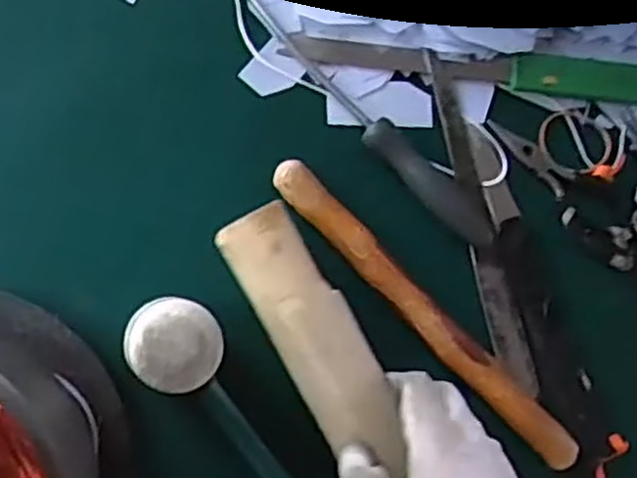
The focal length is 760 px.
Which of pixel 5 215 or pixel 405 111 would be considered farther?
pixel 405 111

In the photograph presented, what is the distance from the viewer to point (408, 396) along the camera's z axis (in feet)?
1.342

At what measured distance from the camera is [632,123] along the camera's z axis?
515 mm

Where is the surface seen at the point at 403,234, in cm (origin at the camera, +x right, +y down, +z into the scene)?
(5.4, -0.3, 48.2)

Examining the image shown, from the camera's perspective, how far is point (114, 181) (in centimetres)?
45.5

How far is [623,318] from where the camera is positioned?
48.7 centimetres

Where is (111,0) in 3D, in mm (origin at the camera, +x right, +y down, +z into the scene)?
(-128, -147, 462)

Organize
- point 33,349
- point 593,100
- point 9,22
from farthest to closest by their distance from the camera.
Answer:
1. point 593,100
2. point 9,22
3. point 33,349

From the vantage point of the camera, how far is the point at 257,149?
470 mm

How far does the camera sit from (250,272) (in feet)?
1.357

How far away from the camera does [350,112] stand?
1.568 feet

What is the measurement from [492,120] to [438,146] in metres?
0.043

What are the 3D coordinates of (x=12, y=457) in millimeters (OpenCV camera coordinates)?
(-111, 79, 272)

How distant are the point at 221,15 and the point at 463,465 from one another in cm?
30.1

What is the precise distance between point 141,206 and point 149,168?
0.023m

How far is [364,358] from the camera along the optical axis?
0.423 meters

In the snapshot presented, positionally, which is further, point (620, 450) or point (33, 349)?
point (620, 450)

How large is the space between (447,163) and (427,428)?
17.5 centimetres

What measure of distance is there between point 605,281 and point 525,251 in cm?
5.6

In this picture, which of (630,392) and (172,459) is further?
(630,392)

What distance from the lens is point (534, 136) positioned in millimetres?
501

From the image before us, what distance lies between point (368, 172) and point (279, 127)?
0.063 meters

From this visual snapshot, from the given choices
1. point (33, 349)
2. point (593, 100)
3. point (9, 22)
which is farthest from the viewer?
point (593, 100)
